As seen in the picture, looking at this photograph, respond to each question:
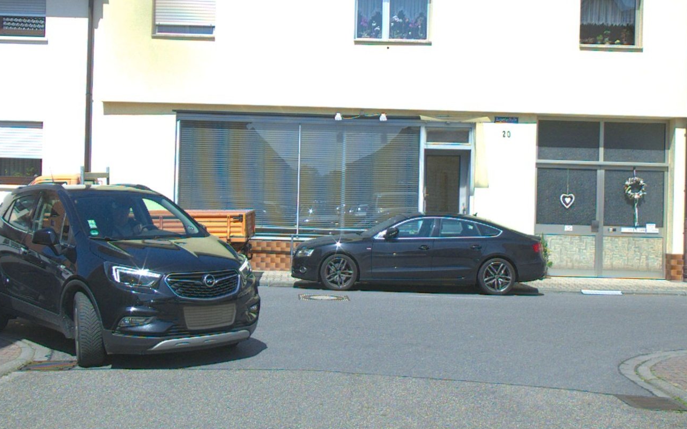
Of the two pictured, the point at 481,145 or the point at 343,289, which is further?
the point at 481,145

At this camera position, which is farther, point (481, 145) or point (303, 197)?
point (303, 197)

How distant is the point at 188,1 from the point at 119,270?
11.5 meters

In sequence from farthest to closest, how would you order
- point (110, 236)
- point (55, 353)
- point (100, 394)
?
1. point (110, 236)
2. point (55, 353)
3. point (100, 394)

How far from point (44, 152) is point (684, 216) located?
44.6 ft

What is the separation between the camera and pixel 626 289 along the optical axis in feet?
55.5

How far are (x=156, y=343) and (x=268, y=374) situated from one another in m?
1.04

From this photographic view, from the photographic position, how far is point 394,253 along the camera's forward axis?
15.3 m

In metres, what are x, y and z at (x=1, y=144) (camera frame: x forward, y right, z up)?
(18.00, -7.27, 1.41)

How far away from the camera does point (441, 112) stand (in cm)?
1820

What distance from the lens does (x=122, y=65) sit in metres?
17.8

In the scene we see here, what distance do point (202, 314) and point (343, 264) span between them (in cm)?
759

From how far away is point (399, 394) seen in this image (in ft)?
22.8

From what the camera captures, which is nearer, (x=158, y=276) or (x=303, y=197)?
(x=158, y=276)

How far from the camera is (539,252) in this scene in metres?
15.5

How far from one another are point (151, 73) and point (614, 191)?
1012 cm

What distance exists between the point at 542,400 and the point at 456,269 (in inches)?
330

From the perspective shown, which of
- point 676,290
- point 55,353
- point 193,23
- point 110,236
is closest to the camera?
point 55,353

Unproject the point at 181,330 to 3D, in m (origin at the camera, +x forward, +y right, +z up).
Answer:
(7.60, -1.43, -0.98)

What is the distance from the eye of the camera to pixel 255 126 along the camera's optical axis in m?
18.3

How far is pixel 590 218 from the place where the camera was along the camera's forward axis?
1865 centimetres

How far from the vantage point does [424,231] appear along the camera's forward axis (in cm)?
1687

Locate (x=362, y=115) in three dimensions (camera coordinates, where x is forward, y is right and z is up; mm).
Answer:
(18190, 399, 1996)
